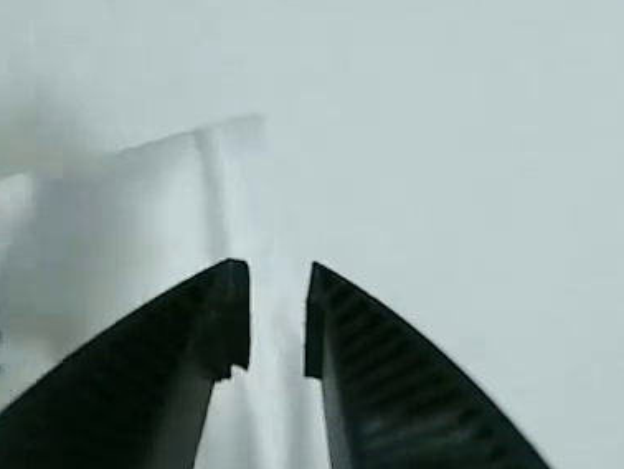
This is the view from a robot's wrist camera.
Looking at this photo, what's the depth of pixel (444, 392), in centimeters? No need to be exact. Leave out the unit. 10
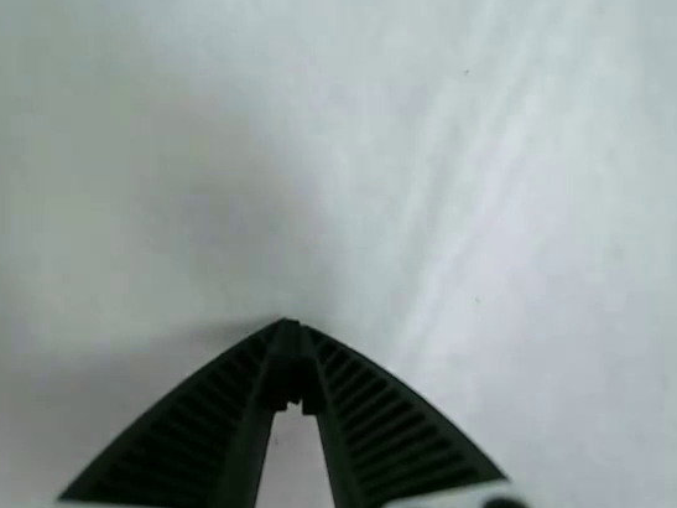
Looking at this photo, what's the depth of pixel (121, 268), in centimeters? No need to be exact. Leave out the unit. 12
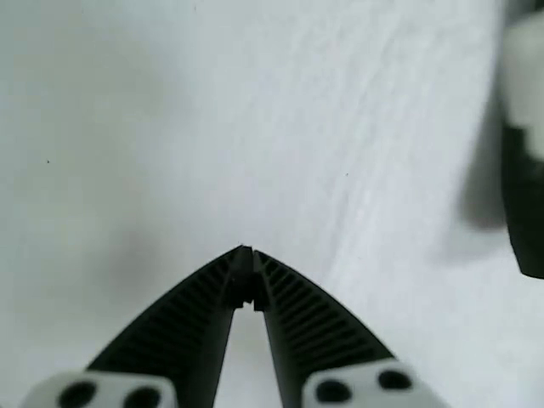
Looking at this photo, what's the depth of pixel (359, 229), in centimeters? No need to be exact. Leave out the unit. 20
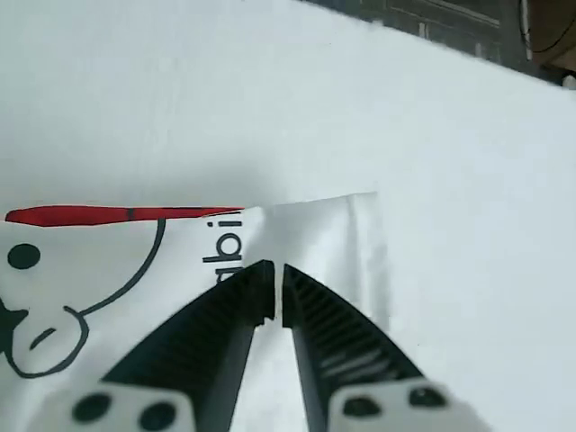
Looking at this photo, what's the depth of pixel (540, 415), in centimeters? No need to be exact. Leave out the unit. 30
